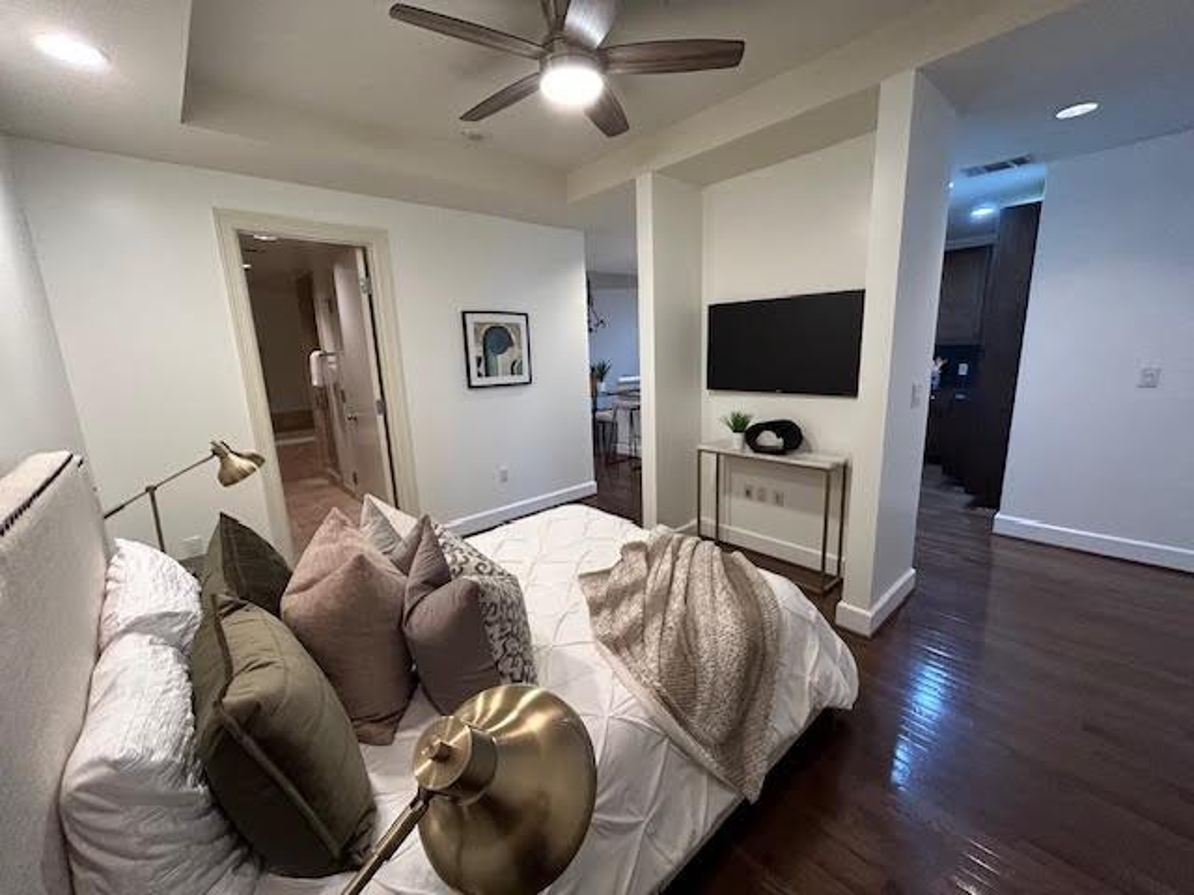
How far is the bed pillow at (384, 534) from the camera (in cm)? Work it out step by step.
Endpoints: (360, 509), (411, 535)
Real span ≈ 19.5 cm
Span in pixels = √((411 − 360)² + (535 − 509)²) = 57 px
Focal length ≈ 480 px
Distance from the camera = focal length × real span ÷ span in pixels = 480 × 19.5 ÷ 57 = 164.2 cm
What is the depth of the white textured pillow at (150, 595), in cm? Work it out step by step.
Endpoints: (116, 539), (116, 641)
Real span ≈ 24.4 cm
Span in pixels = 641 − 539 = 102 px
Distance from the camera = focal length × real span ÷ span in pixels = 480 × 24.4 ÷ 102 = 114.8 cm
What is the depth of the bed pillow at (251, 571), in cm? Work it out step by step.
Endpoints: (205, 553), (291, 575)
Real span ≈ 24.3 cm
Span in pixels = √((291 − 205)² + (575 − 553)²) = 89 px
Distance from the camera = focal length × real span ÷ span in pixels = 480 × 24.3 ÷ 89 = 131.1 cm
